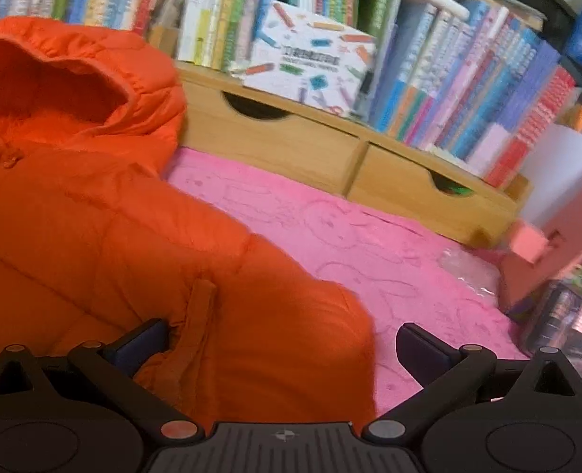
The surface at (421, 258) — depth?
=> 14 inches
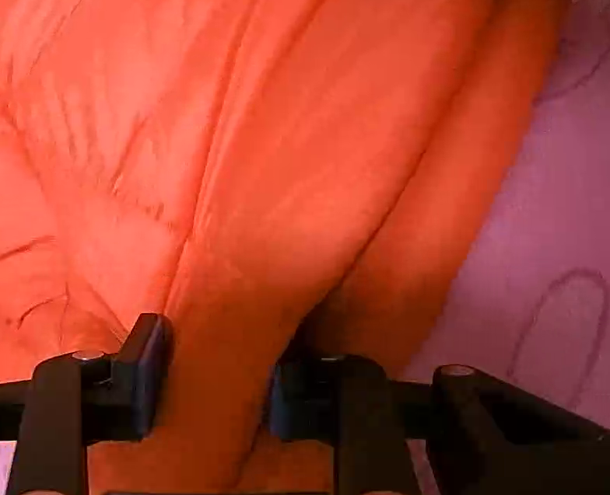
The surface at (492, 186) — depth?
=> 6 inches
